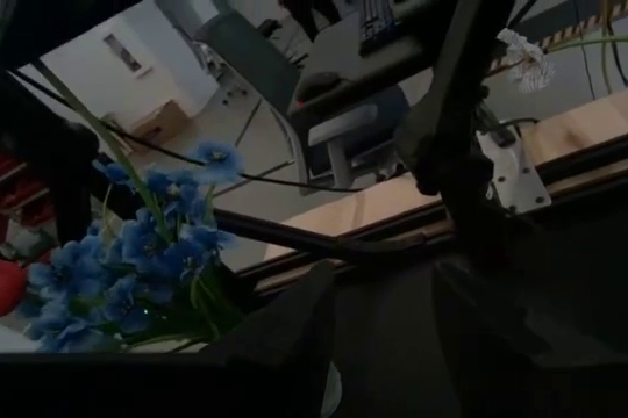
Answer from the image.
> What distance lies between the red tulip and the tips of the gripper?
22.4 cm
